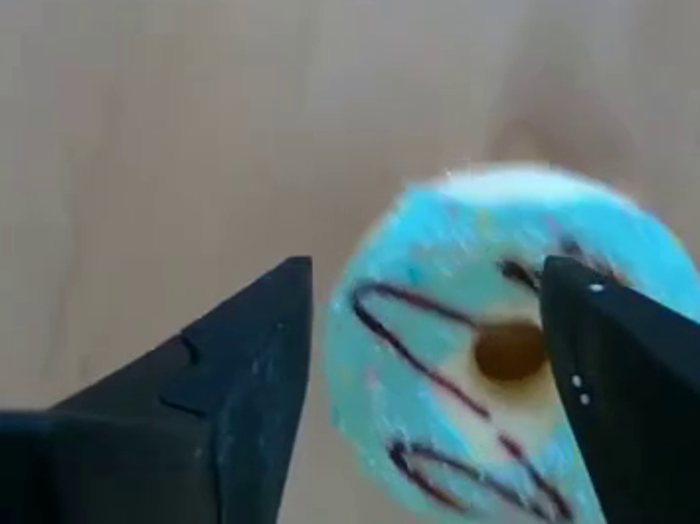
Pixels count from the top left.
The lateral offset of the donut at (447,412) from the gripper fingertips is 1.0cm right.
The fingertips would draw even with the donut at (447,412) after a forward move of 1.2cm.
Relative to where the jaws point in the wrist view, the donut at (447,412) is 3.6cm down.
